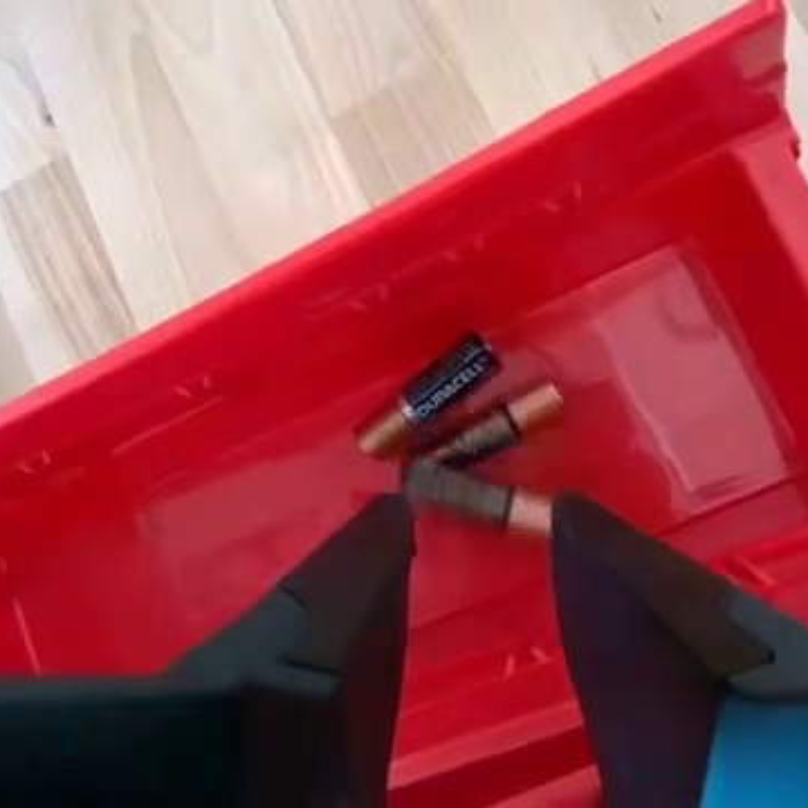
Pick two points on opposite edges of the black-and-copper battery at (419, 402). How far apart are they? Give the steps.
Actual size ≈ 5.1 cm
Opposite edges: (361, 448), (490, 348)
Size in the image = sqrt((490 - 361)^2 + (448 - 348)^2) = 163 px
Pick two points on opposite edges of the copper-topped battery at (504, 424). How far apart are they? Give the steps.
Actual size ≈ 4.2 cm
Opposite edges: (437, 461), (560, 395)
Size in the image = sqrt((560 - 437)^2 + (461 - 395)^2) = 140 px
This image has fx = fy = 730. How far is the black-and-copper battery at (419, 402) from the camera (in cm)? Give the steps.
Depth = focal length * actual size / size in the image = 730 * 5.1 / 163 = 22.8 cm
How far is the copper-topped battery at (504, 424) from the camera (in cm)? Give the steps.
Depth = focal length * actual size / size in the image = 730 * 4.2 / 140 = 21.9 cm
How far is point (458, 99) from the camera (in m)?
0.239
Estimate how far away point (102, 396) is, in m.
0.156
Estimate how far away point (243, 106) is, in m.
0.256
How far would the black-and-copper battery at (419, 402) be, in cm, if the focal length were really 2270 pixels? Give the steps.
Depth = focal length * actual size / size in the image = 2270 * 5.1 / 163 = 71.0 cm
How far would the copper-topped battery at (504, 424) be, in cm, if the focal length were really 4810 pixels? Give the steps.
Depth = focal length * actual size / size in the image = 4810 * 4.2 / 140 = 144.3 cm
